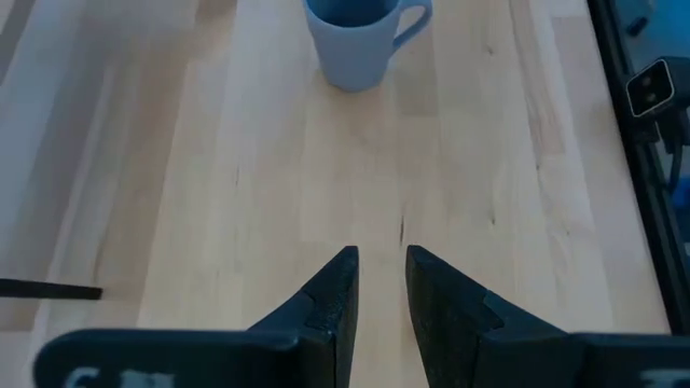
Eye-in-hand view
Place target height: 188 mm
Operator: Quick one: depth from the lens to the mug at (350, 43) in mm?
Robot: Around 308 mm.
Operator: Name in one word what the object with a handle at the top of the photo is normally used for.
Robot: Drinking
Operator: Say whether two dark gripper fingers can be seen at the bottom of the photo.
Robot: Yes, two dark fingers are visible.
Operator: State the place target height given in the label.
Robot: The place target height is 188 mm.
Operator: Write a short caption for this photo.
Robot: Blue mug on a wooden table
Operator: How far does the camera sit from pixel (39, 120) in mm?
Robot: I'd estimate 376 mm.
